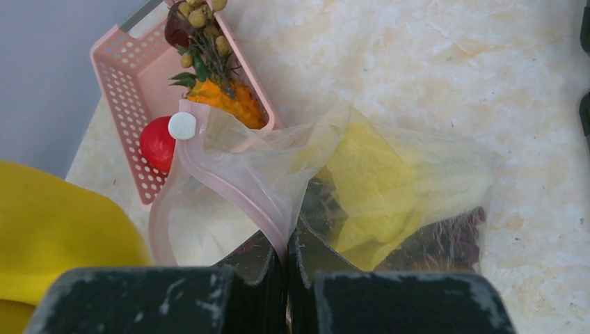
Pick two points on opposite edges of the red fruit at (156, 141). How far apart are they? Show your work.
Actual size: about 7.0 cm
Edge pixels: (153, 120), (162, 171)
Size in pixels = sqrt((162 - 153)^2 + (171 - 120)^2) = 52 px
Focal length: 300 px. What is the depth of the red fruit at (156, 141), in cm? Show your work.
Distance = focal length * actual size / size in pixels = 300 * 7.0 / 52 = 40.4 cm
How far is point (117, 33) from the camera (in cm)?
45.5
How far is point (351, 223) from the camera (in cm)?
28.4
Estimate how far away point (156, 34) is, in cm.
48.9
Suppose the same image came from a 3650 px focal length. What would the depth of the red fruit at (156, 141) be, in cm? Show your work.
Distance = focal length * actual size / size in pixels = 3650 * 7.0 / 52 = 491.3 cm
